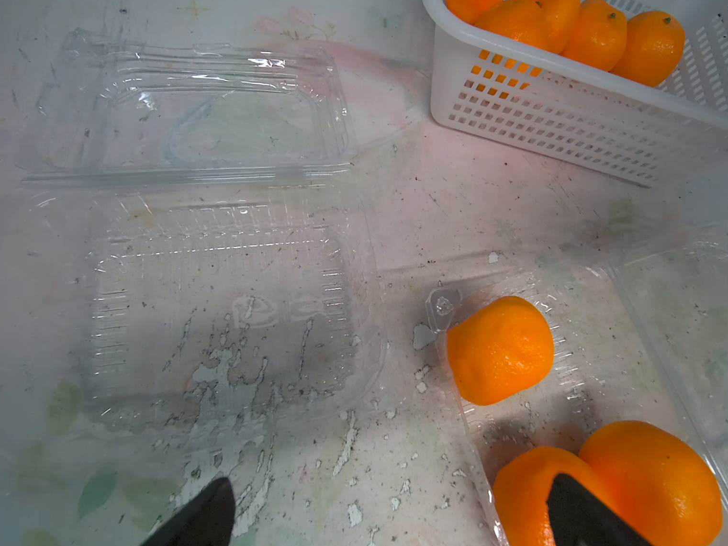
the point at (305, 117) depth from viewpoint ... 317 millimetres
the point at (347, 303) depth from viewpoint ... 255 millimetres
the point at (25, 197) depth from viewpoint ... 258 millimetres
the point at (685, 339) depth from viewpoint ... 280 millimetres
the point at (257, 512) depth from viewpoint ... 199 millimetres
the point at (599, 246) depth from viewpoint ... 306 millimetres
